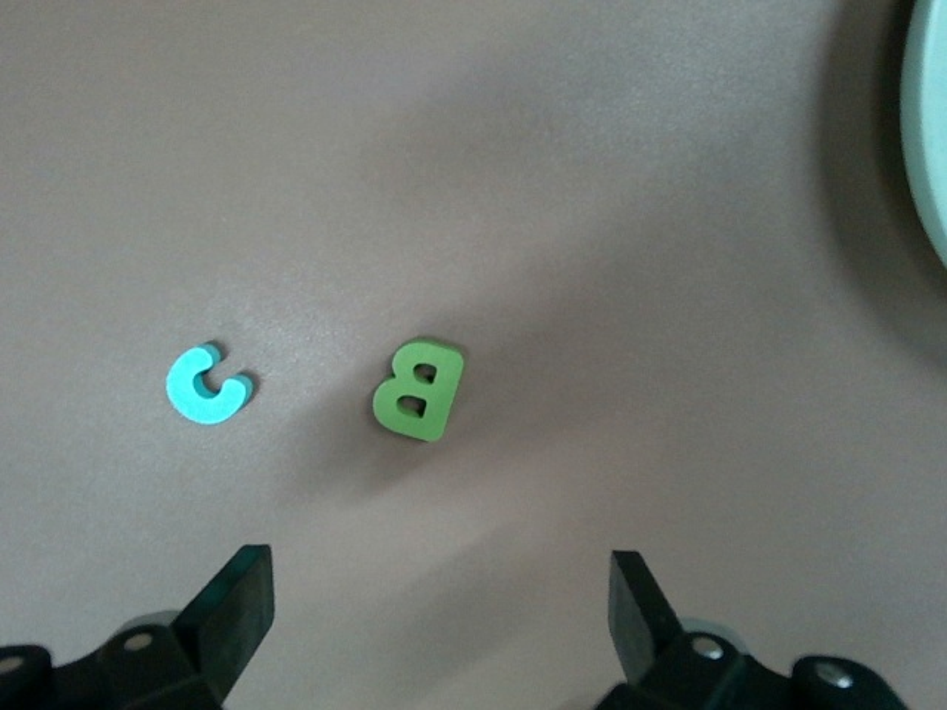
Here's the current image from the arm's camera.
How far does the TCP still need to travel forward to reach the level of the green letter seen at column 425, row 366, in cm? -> Approximately 3.3 cm
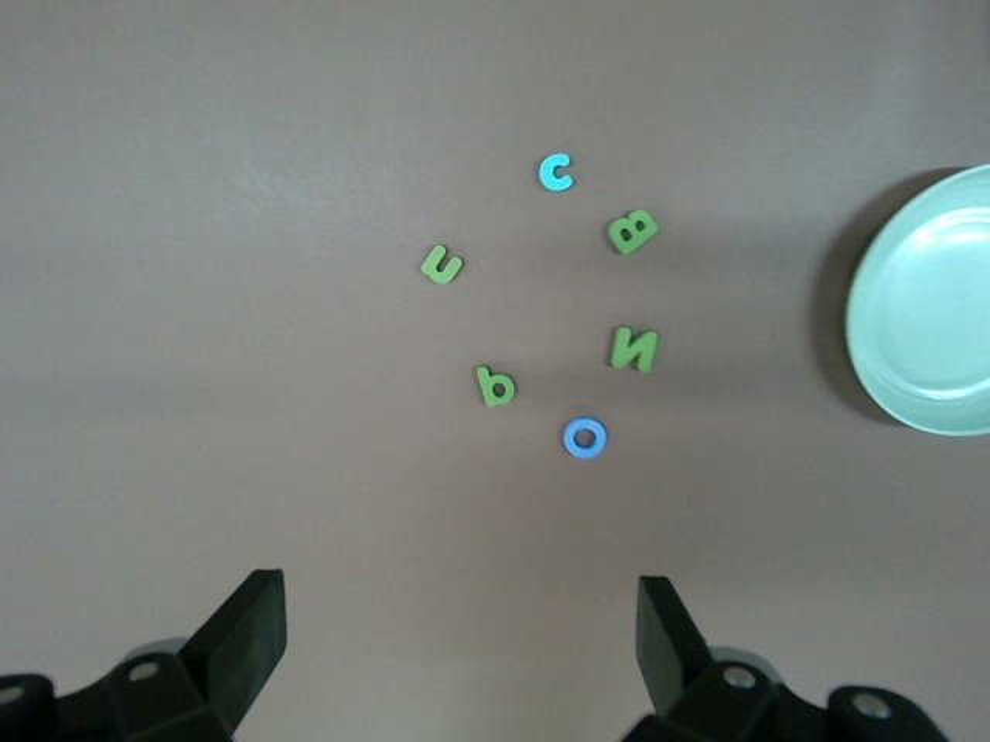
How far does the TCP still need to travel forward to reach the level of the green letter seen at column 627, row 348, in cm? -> Approximately 29.8 cm
